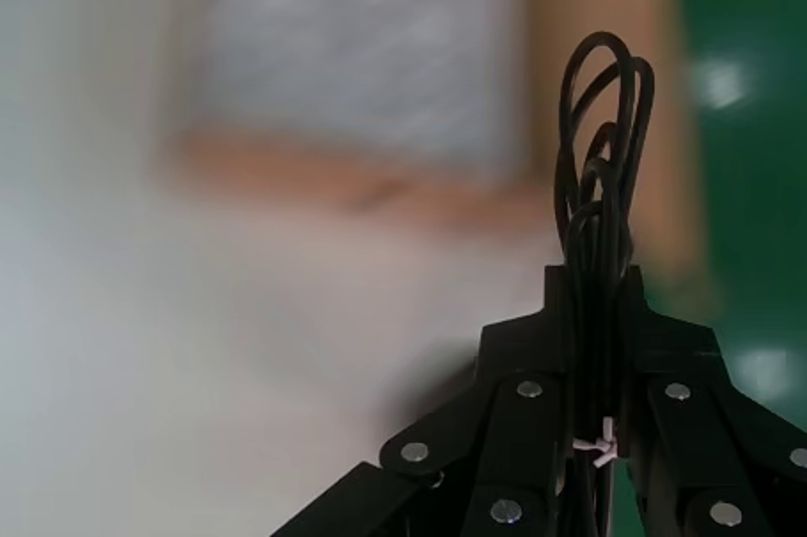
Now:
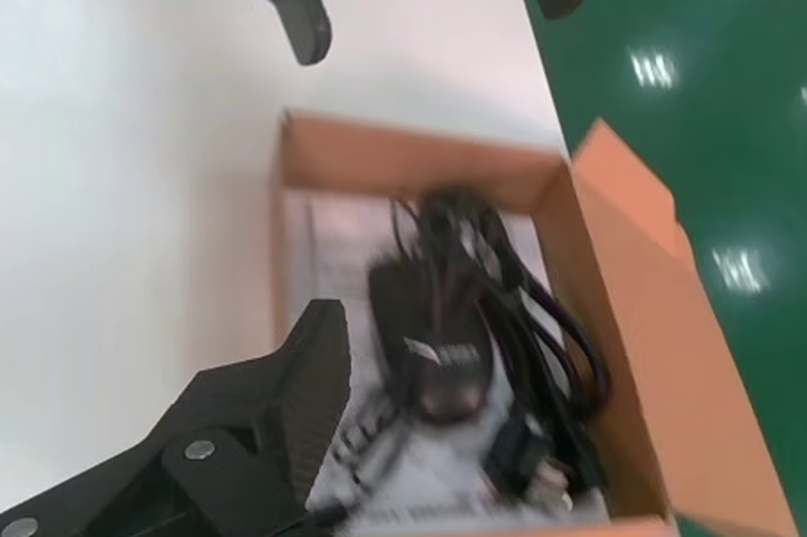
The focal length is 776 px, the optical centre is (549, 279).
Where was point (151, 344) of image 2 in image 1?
out of view
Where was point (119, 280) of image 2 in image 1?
out of view
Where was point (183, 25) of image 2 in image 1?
out of view
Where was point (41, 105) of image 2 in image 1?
out of view
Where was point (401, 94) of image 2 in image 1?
out of view
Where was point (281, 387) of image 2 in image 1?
on the gripper
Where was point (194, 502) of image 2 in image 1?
on the gripper
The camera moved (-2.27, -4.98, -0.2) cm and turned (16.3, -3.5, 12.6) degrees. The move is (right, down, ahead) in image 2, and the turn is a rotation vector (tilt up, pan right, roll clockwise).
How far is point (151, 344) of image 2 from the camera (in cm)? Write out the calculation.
In image 1: out of view, so can't triangulate
Depth ≈ 37.5 cm
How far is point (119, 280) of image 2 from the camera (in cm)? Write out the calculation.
In image 1: out of view, so can't triangulate
Depth ≈ 38.7 cm
